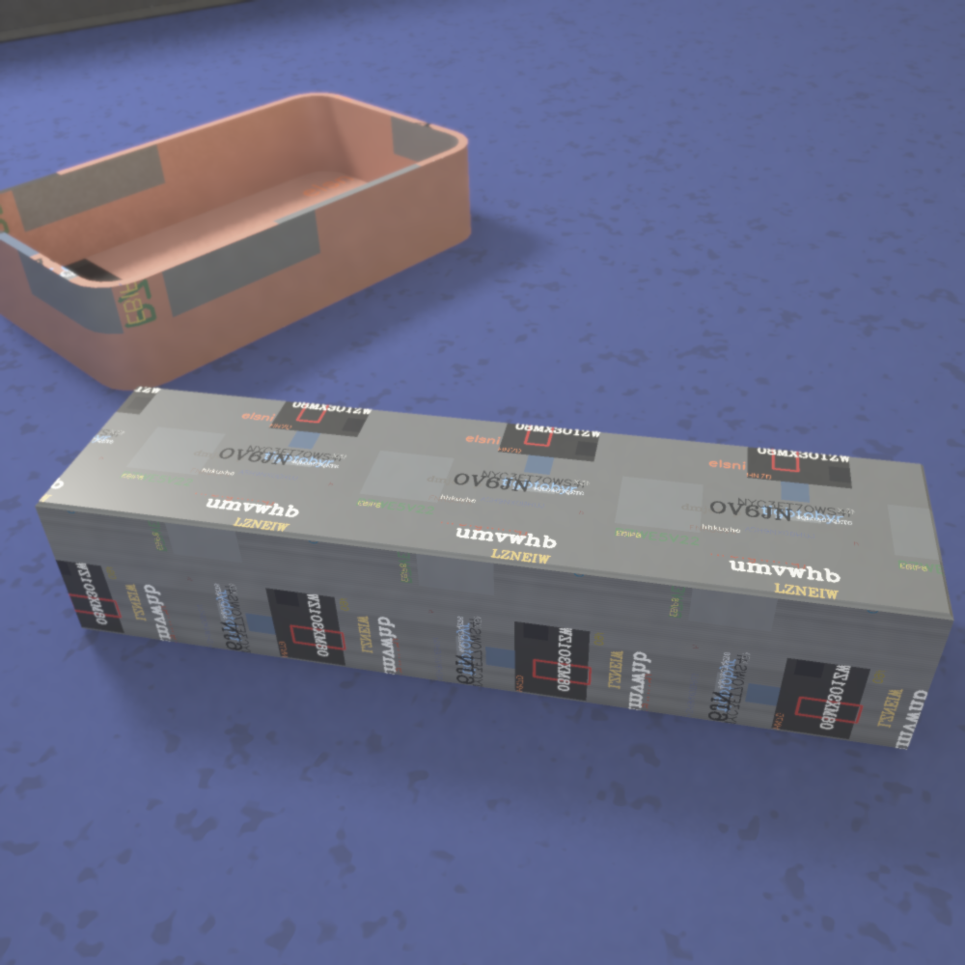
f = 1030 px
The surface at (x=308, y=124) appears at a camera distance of 0.421 m.
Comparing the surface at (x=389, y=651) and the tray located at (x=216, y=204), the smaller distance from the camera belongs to the surface at (x=389, y=651).
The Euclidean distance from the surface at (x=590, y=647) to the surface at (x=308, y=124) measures 0.298 m.
